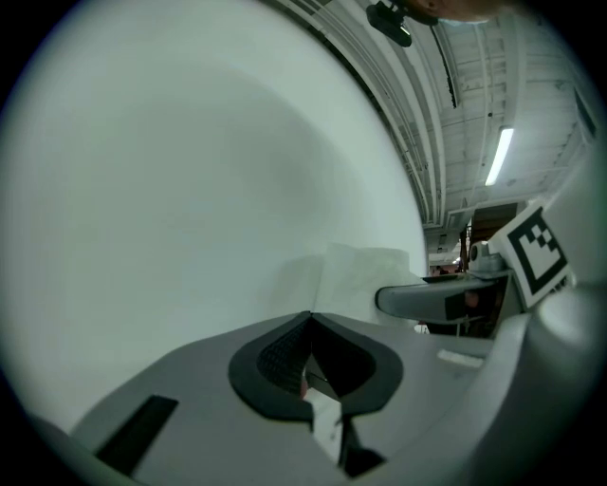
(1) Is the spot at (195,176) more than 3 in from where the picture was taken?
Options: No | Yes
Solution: Yes
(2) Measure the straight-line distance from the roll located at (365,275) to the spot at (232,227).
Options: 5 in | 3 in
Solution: 5 in
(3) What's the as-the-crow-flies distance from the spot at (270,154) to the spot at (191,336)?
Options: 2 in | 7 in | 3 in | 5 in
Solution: 7 in
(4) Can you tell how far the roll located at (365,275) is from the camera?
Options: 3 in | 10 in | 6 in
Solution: 6 in
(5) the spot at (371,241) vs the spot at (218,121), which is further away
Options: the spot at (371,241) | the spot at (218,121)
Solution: the spot at (371,241)
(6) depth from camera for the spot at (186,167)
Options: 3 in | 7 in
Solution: 3 in
